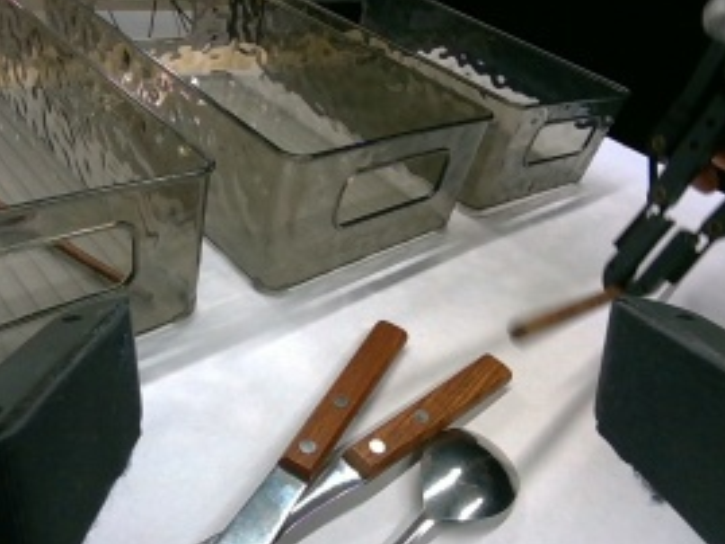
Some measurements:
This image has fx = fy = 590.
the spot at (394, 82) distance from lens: 15.0 in
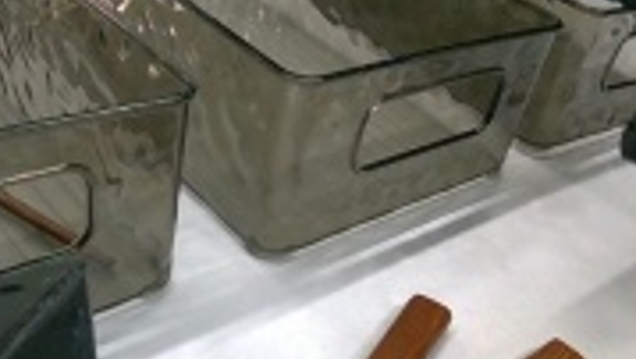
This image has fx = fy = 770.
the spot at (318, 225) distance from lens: 11.6 in
